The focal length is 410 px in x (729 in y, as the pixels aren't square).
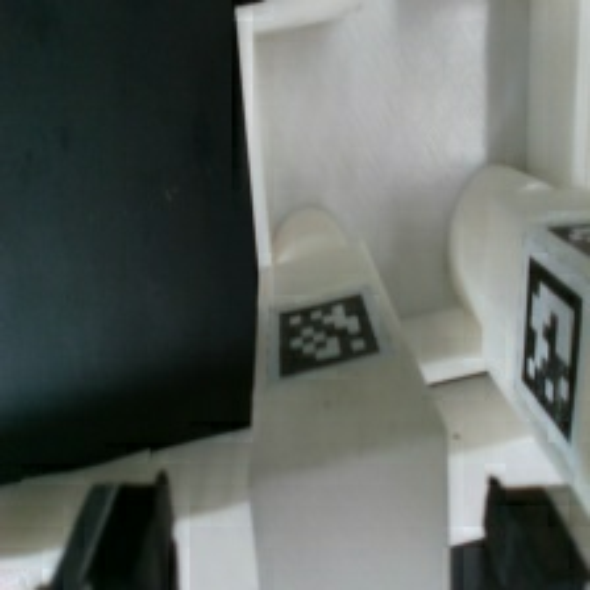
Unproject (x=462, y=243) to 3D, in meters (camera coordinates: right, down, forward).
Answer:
(0.057, -0.009, 0.145)

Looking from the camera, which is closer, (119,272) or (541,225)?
(541,225)

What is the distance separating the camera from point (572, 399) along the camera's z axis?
0.093 meters

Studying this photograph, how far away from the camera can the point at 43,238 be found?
14.8cm

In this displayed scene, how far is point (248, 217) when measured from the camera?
152 mm

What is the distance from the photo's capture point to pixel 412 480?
6.5 cm

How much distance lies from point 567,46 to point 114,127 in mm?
149

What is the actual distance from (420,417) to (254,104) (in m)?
0.073

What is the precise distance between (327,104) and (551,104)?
7.4cm

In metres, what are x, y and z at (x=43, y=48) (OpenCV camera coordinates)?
(-0.085, -0.045, 0.138)

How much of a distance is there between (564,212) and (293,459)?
0.091 meters

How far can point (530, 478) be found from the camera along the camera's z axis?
14.2cm

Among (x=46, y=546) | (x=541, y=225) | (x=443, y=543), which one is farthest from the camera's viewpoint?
(x=46, y=546)

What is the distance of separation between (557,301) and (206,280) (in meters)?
0.110

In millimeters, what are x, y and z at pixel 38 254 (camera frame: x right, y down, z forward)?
(-93, -7, 149)

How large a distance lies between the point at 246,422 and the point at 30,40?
4.15 inches

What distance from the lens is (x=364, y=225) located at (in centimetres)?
15.2

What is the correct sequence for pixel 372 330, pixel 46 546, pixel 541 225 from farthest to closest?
pixel 46 546, pixel 541 225, pixel 372 330

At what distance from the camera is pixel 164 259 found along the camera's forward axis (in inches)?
5.99

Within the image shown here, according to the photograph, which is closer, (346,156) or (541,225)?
(541,225)

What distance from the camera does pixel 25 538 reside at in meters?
0.140

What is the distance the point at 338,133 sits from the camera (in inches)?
5.76

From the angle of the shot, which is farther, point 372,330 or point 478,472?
point 478,472
